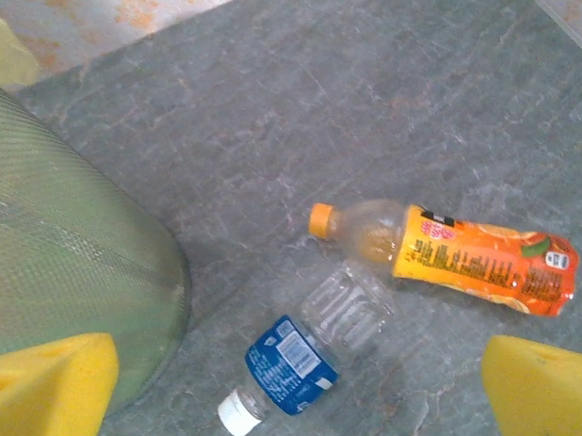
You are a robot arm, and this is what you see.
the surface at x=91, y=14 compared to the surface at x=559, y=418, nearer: surface at x=559, y=418
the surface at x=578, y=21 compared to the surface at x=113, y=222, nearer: surface at x=113, y=222
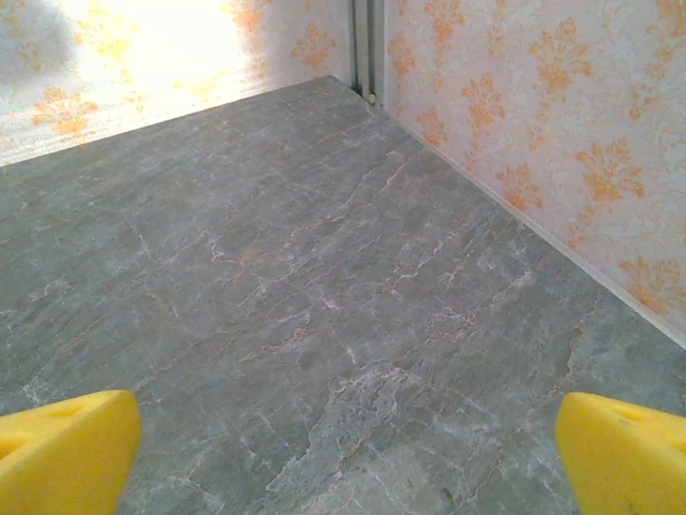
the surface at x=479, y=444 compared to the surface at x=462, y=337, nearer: surface at x=479, y=444
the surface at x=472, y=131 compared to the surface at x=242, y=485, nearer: surface at x=242, y=485
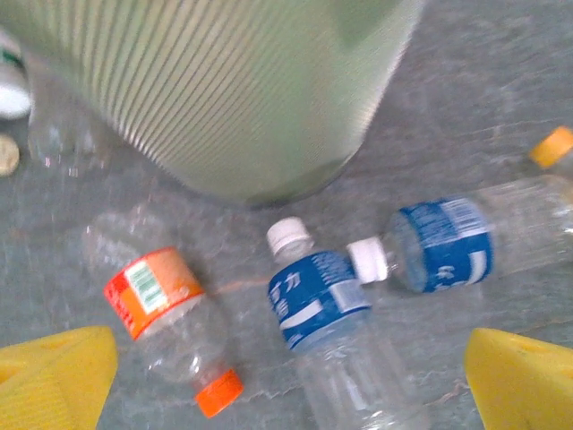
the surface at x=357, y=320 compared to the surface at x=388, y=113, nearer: surface at x=357, y=320
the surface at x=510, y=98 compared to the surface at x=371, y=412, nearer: surface at x=371, y=412
